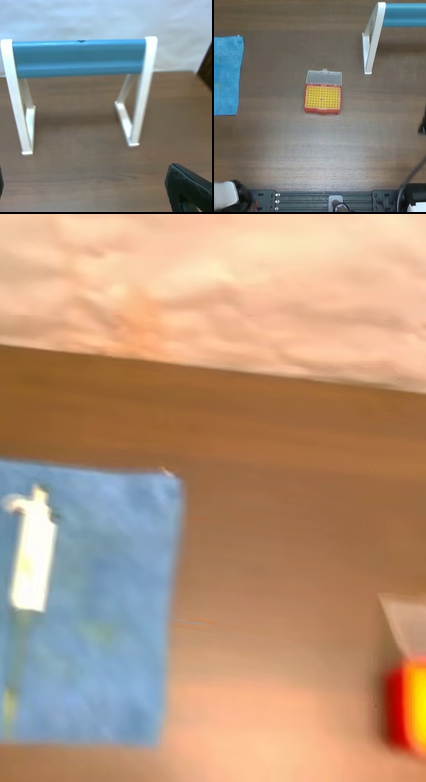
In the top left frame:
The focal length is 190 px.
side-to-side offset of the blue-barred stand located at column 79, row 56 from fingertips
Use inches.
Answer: Left: 0.5 in
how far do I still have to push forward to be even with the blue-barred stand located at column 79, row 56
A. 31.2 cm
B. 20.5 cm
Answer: A
